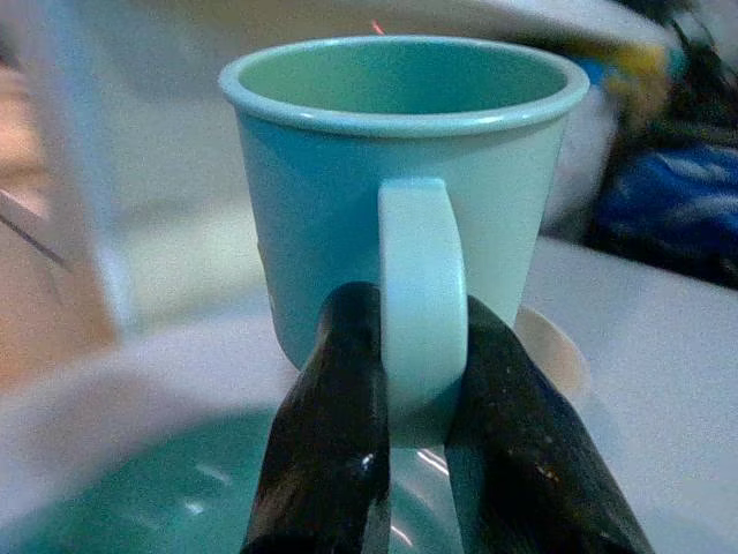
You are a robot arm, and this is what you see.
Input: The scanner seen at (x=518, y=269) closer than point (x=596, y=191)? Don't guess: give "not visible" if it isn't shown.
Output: not visible
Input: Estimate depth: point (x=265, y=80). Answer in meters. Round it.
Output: 0.13
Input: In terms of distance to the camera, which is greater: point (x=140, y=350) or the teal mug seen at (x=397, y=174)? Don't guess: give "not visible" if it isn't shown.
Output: point (x=140, y=350)
